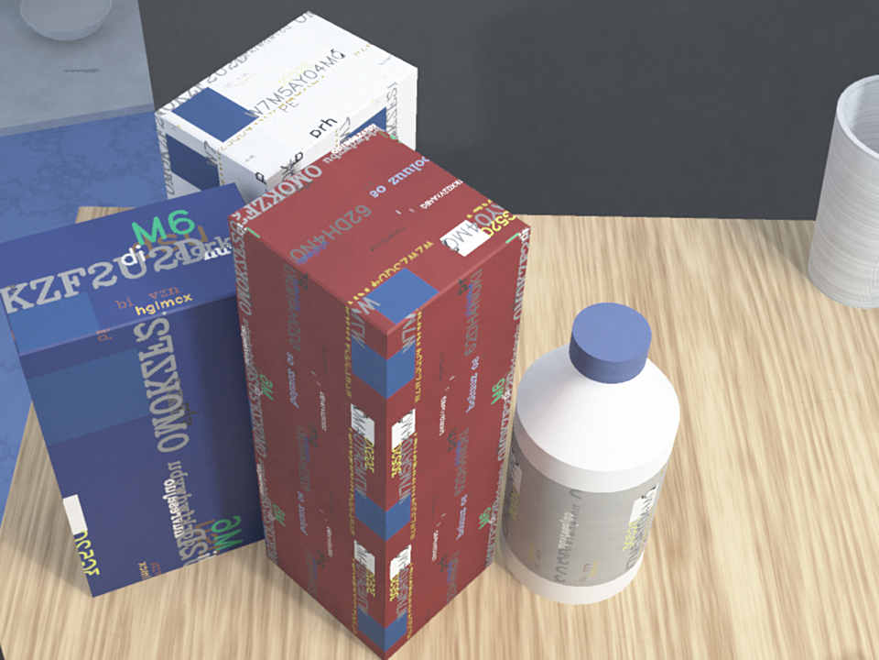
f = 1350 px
(1) how far pixel (481,186) from the box at pixel (379,379)
[1] 676 mm [2] 359 mm [3] 1275 mm [4] 2405 mm
Solution: 1
(2) What's the camera depth reading for the box at pixel (379,379)?
[1] 875 mm [2] 435 mm
Solution: 2
(3) When you look at this picture and think about how far things are from the camera, which would you say is nearer, the bottle at pixel (587,459) or pixel (380,40)?
[1] pixel (380,40) [2] the bottle at pixel (587,459)
Solution: 2
